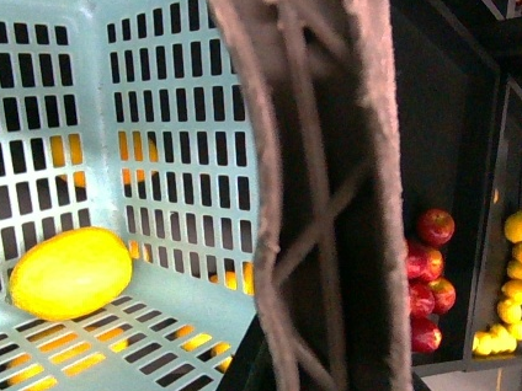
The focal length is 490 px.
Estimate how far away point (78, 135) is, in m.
0.33
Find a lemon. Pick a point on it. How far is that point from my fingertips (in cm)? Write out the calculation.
Where the fingertips would meet: at (302, 301), depth ≈ 10.2 cm
Lemon: at (70, 272), depth ≈ 30.7 cm
Forward = object depth - fingertip depth = 30.7 - 10.2 = 20.5 cm
Right of the fingertips ≈ -12.7 cm
Down from the fingertips ≈ 2.5 cm
Distance = √(forward² + right² + down²) = √(20.5² + (-12.7)² + 2.5²) = 24.2 cm
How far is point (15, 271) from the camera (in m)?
0.30
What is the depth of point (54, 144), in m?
0.32
